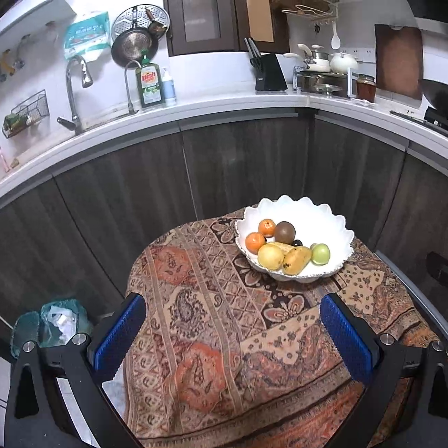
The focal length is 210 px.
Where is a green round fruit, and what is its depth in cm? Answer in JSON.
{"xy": [320, 254], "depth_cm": 43.9}
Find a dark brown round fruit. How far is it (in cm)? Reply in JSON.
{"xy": [285, 232], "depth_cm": 48.9}
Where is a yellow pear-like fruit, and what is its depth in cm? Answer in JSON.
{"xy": [270, 256], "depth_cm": 43.6}
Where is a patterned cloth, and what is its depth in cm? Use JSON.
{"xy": [207, 331], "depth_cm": 36.6}
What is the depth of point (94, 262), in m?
0.641
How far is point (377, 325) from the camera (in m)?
0.326
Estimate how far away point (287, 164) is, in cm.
72.3
